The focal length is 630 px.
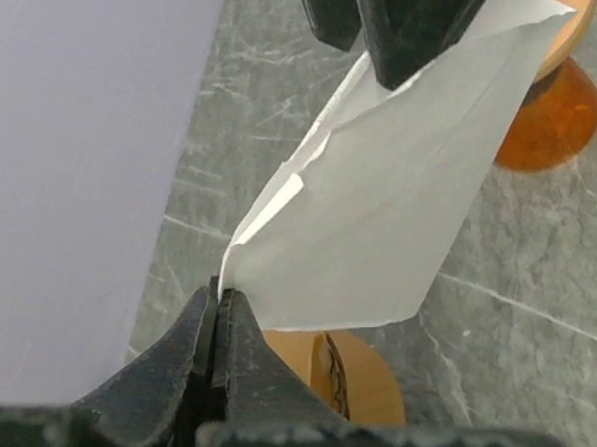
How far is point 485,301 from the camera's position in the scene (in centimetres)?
46.7

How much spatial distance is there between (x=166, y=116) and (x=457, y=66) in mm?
606

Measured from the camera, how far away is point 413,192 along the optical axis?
6.35 inches

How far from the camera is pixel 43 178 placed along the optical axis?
0.590m

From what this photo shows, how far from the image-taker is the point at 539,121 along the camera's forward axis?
1.453 ft

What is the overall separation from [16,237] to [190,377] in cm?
53.4

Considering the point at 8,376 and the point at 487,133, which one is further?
the point at 8,376

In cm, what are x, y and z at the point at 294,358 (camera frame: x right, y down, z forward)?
(-0.2, 6.6, 31.0)

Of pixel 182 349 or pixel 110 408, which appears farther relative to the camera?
pixel 182 349

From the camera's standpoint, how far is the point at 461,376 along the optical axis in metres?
0.455

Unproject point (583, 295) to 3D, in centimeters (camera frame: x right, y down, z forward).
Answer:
(18.8, 4.8, 43.3)

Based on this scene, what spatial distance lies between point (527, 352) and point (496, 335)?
24mm

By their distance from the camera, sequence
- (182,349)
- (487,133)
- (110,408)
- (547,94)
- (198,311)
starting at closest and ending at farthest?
1. (110,408)
2. (182,349)
3. (198,311)
4. (487,133)
5. (547,94)

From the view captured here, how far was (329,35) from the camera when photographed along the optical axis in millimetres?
188

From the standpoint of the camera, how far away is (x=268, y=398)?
0.083m

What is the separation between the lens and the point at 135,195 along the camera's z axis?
680 millimetres

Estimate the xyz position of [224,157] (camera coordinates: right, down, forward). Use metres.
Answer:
(-0.082, -0.072, 0.687)

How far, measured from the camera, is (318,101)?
643 mm

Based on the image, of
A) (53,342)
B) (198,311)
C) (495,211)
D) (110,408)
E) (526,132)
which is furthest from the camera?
(53,342)

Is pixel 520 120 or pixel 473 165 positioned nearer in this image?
pixel 473 165

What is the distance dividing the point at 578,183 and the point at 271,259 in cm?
38.4

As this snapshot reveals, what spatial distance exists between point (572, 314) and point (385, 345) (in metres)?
0.136

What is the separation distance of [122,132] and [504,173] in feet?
1.283
